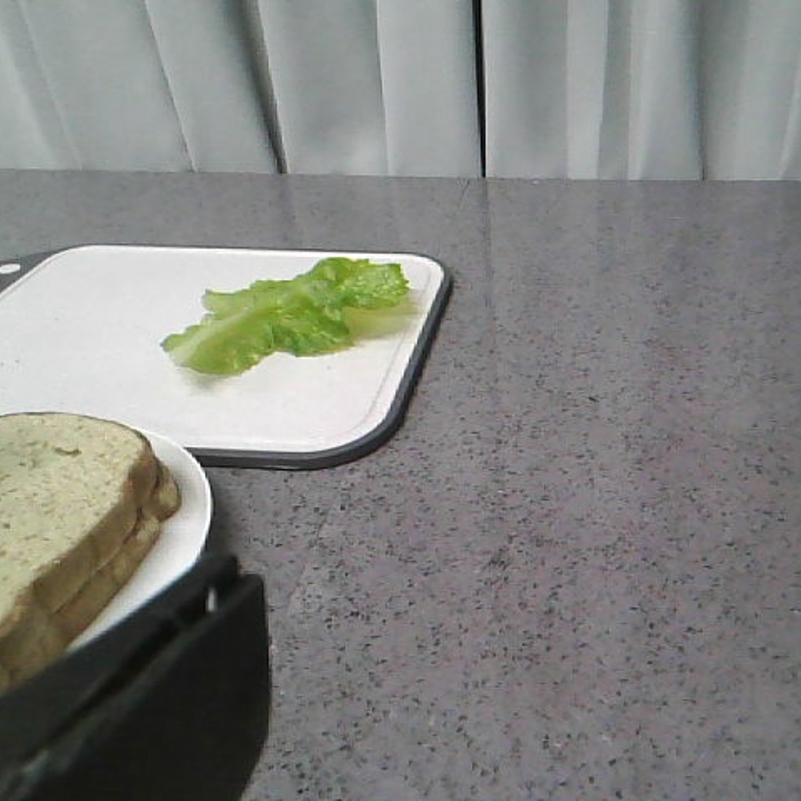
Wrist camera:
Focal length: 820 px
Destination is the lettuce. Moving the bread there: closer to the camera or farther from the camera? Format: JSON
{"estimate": "farther"}
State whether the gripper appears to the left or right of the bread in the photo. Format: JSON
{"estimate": "right"}
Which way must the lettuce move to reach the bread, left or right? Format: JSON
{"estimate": "left"}
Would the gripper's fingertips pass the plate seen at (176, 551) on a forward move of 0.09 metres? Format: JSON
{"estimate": false}
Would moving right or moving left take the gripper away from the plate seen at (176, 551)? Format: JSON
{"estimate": "right"}
